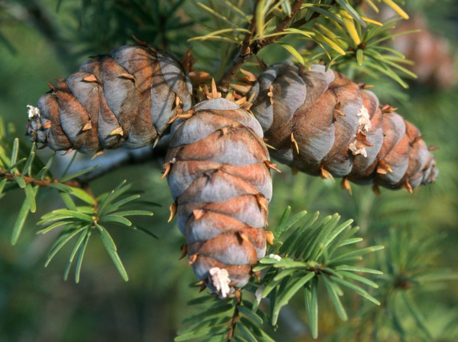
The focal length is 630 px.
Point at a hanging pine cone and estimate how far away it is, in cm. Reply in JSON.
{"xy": [220, 191], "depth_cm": 15.8}
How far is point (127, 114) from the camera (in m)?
0.174
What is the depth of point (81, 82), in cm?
17.2
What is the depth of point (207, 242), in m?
0.156
